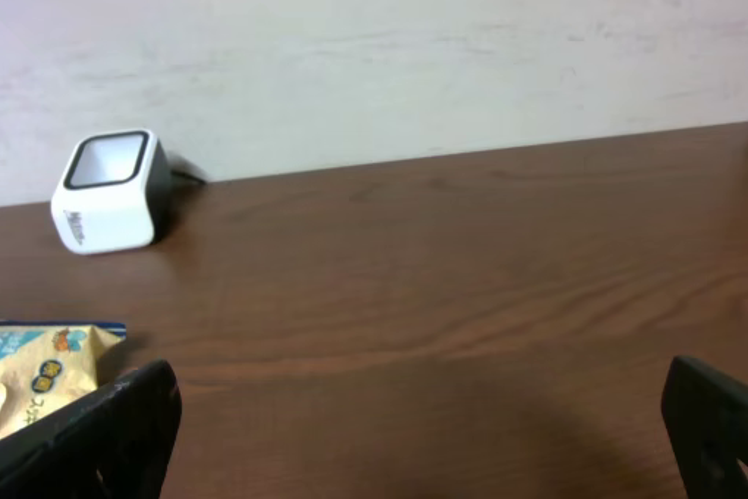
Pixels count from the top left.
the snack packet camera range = 282 millimetres
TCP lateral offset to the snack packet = left: 235 millimetres
